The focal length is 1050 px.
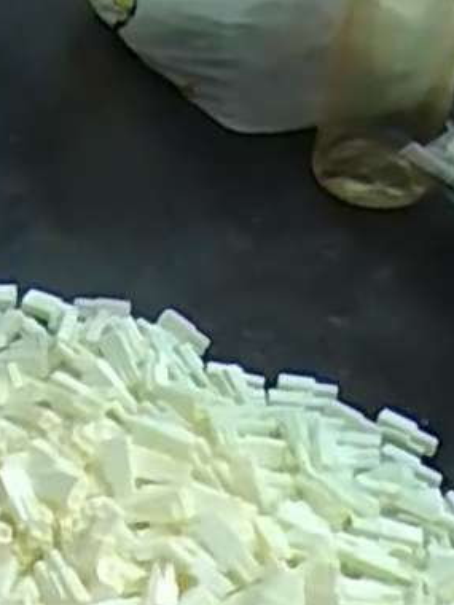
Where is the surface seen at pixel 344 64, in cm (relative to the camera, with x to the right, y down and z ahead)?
(6.5, -13.1, 57.2)

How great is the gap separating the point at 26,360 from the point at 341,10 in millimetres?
258

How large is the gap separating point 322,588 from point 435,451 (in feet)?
0.343

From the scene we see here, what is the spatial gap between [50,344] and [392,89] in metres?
0.265

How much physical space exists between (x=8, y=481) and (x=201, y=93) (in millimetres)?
362

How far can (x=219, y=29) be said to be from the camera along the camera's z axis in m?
0.617

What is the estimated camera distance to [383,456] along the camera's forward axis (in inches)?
16.52

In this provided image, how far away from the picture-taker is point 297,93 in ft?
2.014

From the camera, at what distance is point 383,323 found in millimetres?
504

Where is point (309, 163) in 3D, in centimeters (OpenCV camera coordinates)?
(4.8, -8.2, 61.0)

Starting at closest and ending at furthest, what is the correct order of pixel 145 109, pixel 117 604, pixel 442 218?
pixel 117 604
pixel 442 218
pixel 145 109

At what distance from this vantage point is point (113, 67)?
719 millimetres

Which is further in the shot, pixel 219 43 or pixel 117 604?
pixel 219 43

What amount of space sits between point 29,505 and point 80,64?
45.1 cm

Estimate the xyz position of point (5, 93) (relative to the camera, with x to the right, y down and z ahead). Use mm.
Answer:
(-145, -137, 673)

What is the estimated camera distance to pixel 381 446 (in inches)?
16.73

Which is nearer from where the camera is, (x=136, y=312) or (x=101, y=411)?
(x=101, y=411)

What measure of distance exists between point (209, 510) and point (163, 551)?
0.076ft

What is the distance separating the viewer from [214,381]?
1.451 ft

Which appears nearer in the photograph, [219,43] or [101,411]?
[101,411]

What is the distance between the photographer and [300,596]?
13.86 inches

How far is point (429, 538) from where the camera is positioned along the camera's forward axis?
38.5 cm

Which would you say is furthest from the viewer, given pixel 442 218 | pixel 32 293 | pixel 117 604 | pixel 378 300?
pixel 442 218
